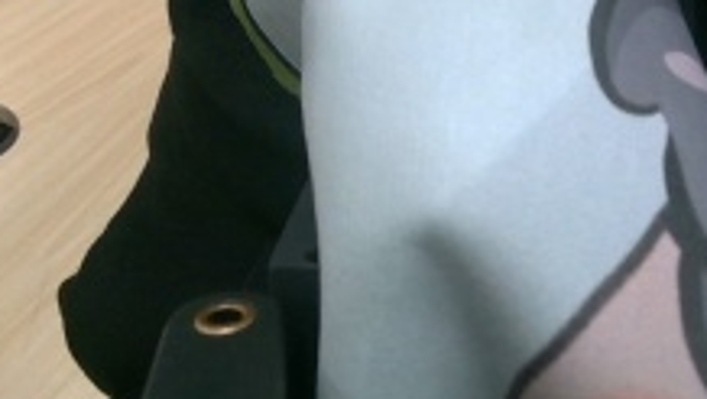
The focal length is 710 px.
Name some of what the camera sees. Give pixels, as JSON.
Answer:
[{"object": "printed cloth", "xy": [475, 92]}]

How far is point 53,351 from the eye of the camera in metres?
0.359

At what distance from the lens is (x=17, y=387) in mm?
347

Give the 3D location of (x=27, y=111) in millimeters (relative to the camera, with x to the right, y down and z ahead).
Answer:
(-193, -53, 441)

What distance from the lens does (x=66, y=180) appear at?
41.6 centimetres

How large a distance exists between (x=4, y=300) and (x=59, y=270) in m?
0.028

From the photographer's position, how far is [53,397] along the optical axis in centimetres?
34.6

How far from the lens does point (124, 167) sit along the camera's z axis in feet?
1.394

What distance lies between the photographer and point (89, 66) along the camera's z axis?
468 millimetres

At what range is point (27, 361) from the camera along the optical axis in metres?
0.355

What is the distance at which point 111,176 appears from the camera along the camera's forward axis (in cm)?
42.0

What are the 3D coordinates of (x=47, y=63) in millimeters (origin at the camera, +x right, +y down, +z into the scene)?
(-193, -87, 465)

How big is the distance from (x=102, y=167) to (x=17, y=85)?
0.083 meters

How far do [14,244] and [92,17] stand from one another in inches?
7.14
